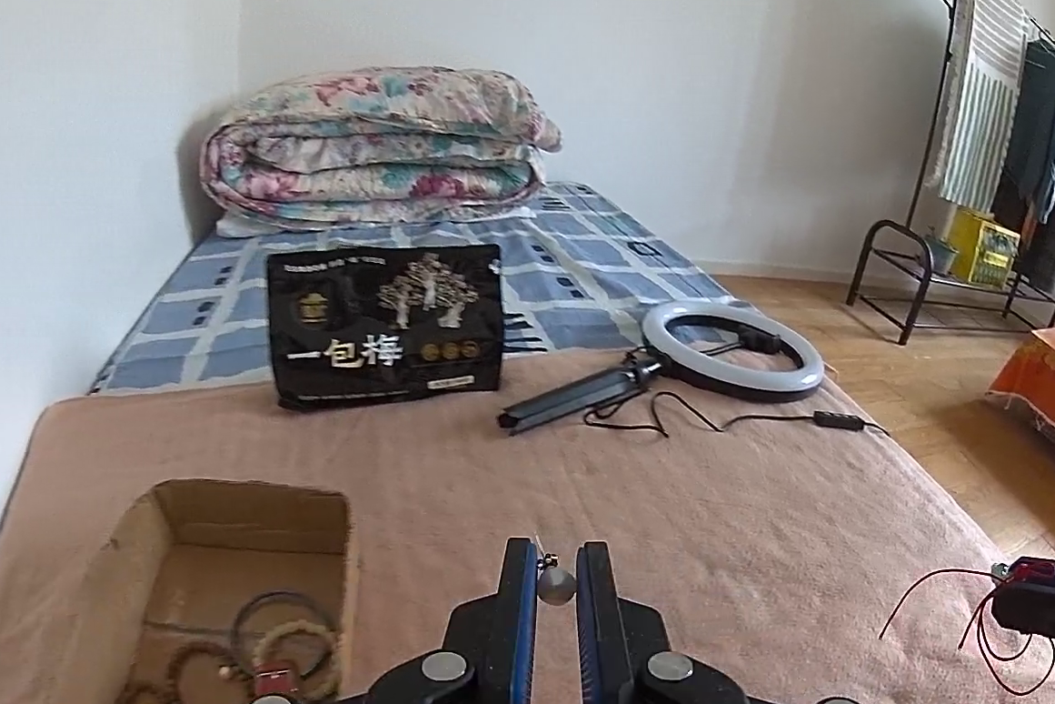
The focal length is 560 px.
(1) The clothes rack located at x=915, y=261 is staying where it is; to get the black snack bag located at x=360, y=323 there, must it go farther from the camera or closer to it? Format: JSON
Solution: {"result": "farther"}
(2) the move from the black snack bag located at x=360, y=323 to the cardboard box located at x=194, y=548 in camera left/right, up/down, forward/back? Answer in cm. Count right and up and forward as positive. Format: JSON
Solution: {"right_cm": -9.1, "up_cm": -19.1, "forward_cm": -15.5}
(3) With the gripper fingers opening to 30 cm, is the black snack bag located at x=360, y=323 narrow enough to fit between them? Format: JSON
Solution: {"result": true}
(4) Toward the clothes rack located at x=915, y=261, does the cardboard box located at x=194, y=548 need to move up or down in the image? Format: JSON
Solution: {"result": "up"}
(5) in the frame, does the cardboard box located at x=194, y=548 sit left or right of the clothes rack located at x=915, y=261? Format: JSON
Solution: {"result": "left"}
